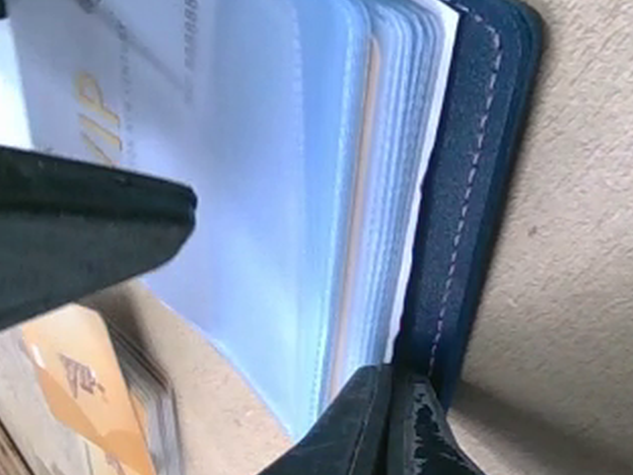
Which is the more distant of pixel [439, 116] and pixel [508, 459]? Format: JSON
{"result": "pixel [508, 459]"}

depth from camera for pixel [459, 250]
Report lengths in millimeters. Format: JSON
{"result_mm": 124}

For this image, determine the depth of pixel [372, 141]. Report lengths in millimeters. Format: JSON
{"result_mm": 124}

